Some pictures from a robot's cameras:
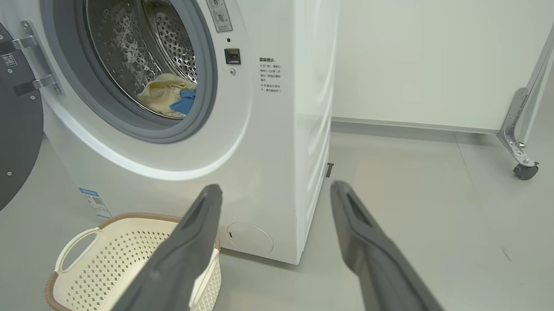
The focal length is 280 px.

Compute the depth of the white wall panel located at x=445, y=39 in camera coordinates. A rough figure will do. around 86 cm
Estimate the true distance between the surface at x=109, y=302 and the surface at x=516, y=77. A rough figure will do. around 131 cm
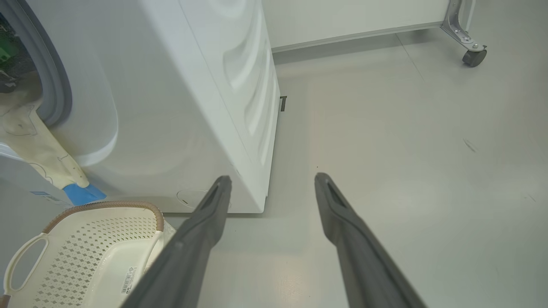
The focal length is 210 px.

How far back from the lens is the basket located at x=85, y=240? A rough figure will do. around 46 cm
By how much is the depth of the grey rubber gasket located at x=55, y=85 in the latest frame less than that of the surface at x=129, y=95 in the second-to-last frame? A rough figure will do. 36 cm
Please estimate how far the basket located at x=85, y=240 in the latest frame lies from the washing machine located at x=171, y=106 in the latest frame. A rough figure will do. around 45 cm
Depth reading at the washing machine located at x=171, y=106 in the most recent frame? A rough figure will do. around 24 cm
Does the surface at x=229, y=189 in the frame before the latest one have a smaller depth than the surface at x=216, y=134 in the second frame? no
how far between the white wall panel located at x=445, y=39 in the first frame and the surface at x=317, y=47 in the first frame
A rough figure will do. around 64 cm
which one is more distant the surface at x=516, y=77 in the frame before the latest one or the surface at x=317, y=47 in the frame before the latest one the surface at x=516, y=77 in the frame before the latest one
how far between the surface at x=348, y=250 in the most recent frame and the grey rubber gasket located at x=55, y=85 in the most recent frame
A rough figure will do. around 36 cm
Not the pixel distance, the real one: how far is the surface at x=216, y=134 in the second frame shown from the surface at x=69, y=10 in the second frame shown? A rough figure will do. around 18 cm
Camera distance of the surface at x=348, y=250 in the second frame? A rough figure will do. around 7 cm
